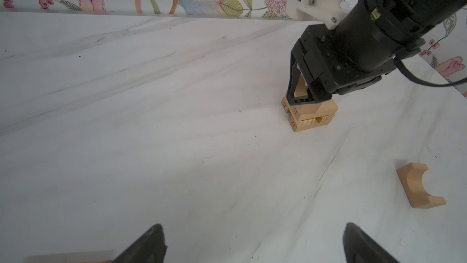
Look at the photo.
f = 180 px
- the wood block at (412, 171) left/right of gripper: Right.
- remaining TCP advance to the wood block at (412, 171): 16.9 cm.
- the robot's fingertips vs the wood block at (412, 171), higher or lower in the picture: Lower.
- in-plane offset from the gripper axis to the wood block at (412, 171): 25.5 cm to the right; 9.9 cm down.
